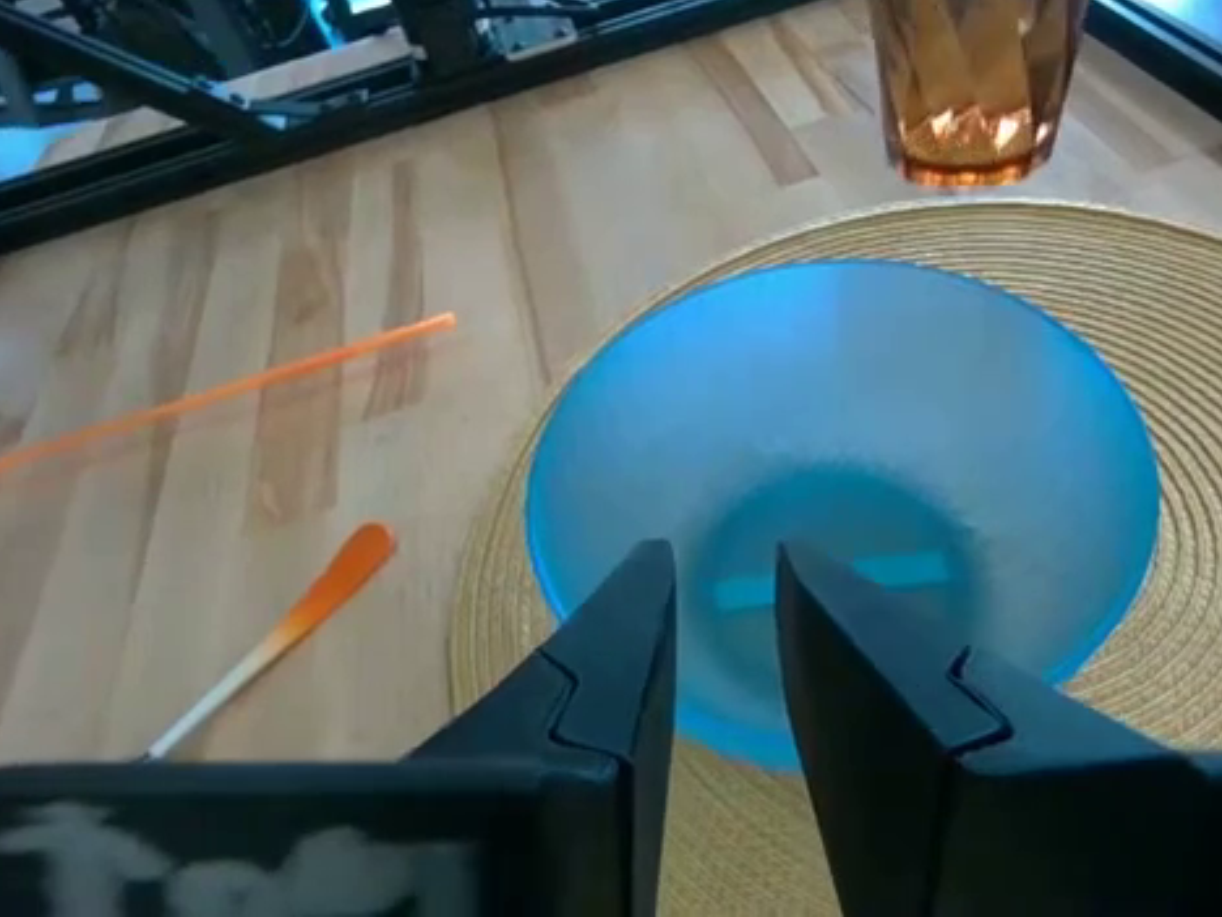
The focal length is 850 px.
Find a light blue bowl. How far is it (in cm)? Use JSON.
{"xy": [849, 406], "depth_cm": 31.2}
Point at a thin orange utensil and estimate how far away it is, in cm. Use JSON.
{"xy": [366, 549], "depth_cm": 33.9}
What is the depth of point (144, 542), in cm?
36.9
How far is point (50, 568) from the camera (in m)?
0.370
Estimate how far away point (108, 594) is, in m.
0.352
